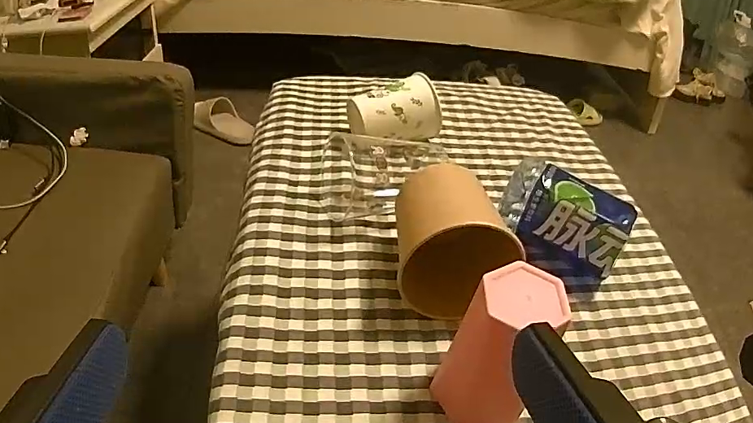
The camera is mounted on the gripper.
Is the white printed paper cup at (402, 109) or the brown paper cup at (442, 255) the nearer one? Answer in a sentence. Answer: Looking at the white printed paper cup at (402, 109) and the brown paper cup at (442, 255), what sits nearer the lens is the brown paper cup.
Jaw opening for the white printed paper cup at (402, 109)? Answer in a sentence. Answer: Side to side, the width of the white printed paper cup at (402, 109) is about 2.2 inches.
What is the depth value of the pink hexagonal cup at (515, 296)? Answer in a sentence. Answer: The estimated depth of the pink hexagonal cup at (515, 296) from the camera is 9.4 inches.
I'd like the real length of the white printed paper cup at (402, 109), please. Answer in a sentence. Answer: Physically, the white printed paper cup at (402, 109) is about 3.6 inches in length.
